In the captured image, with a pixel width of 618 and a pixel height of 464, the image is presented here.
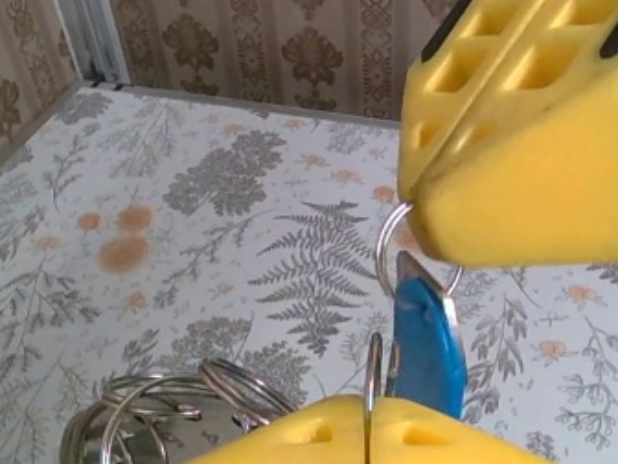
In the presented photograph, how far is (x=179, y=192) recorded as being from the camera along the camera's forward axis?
639 mm

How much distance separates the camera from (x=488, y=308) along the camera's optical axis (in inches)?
20.48

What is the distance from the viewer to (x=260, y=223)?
0.60 m

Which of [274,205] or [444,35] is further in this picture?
[274,205]

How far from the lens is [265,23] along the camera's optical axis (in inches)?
29.11

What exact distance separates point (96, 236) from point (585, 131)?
21.79 inches

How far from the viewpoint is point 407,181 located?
114 millimetres

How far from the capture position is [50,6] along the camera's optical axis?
2.496 feet

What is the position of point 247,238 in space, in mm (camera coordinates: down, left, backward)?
(4, 49, -592)

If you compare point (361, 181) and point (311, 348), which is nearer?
point (311, 348)

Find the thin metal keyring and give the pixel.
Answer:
(400, 247)

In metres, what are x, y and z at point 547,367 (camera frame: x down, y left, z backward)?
(0.091, -0.161, -0.482)

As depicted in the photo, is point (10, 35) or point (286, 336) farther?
point (10, 35)

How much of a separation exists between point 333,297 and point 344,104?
11.96 inches

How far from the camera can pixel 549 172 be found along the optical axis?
0.10 m

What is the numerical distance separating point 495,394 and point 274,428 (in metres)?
0.42

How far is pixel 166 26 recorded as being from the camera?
0.79 m

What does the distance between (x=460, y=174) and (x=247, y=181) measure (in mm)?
544
